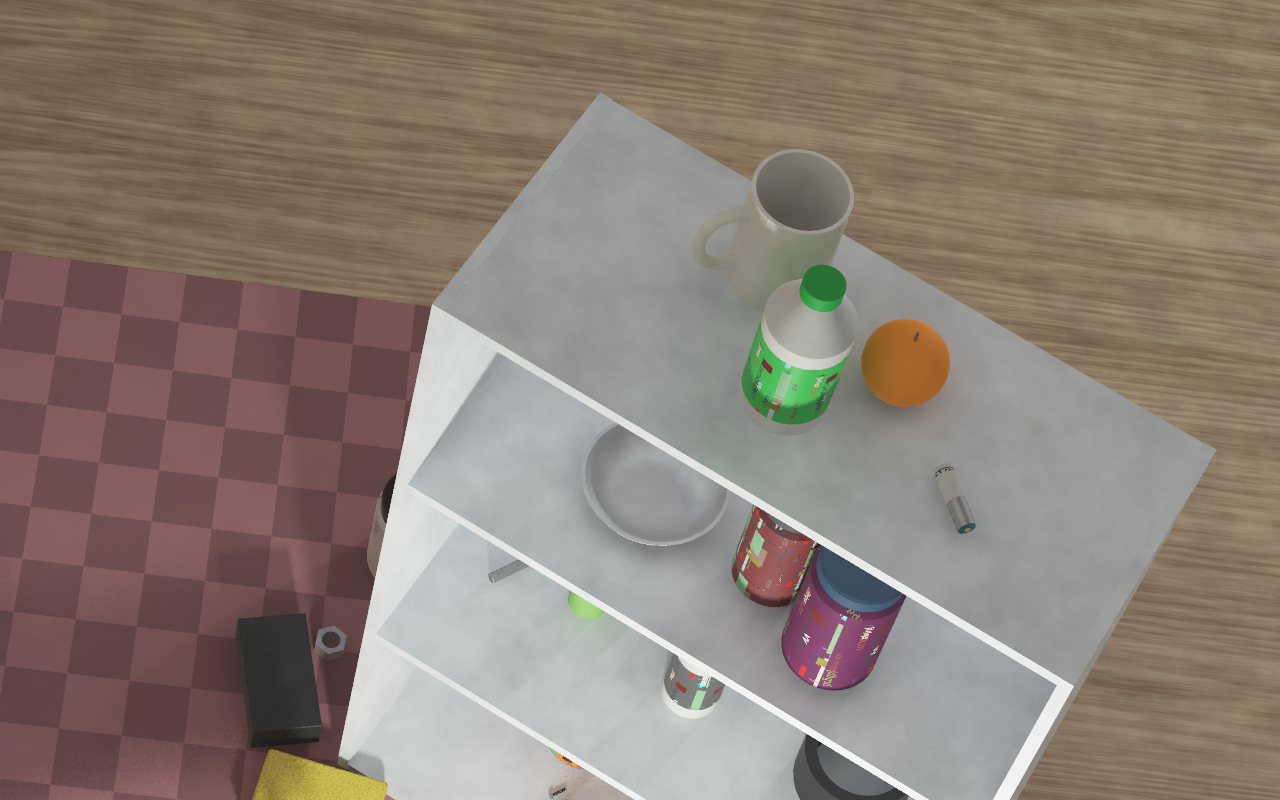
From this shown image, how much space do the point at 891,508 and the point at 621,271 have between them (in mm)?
262

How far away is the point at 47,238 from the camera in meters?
4.333

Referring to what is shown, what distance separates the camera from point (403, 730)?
3.191 metres

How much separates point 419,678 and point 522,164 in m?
1.393

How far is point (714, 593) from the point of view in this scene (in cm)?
275.6

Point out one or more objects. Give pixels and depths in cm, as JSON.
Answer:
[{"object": "bowl", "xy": [648, 490], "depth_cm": 279.0}, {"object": "box", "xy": [278, 680], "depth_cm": 317.2}]

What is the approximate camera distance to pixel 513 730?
320.9cm

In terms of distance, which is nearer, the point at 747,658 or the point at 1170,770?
the point at 747,658

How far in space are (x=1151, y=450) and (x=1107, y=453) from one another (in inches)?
1.32

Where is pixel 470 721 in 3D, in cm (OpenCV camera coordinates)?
(-15.0, 28.4, 320.6)

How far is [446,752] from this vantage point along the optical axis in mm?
3187

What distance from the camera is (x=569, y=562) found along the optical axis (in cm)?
275.0

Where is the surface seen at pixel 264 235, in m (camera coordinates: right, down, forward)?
(-0.454, -0.199, 4.386)

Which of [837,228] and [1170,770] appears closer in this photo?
[837,228]

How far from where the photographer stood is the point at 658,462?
2.805 metres

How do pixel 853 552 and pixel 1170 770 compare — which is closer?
pixel 853 552

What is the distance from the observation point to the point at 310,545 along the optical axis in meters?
3.286

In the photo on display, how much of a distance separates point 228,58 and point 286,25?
0.302 feet
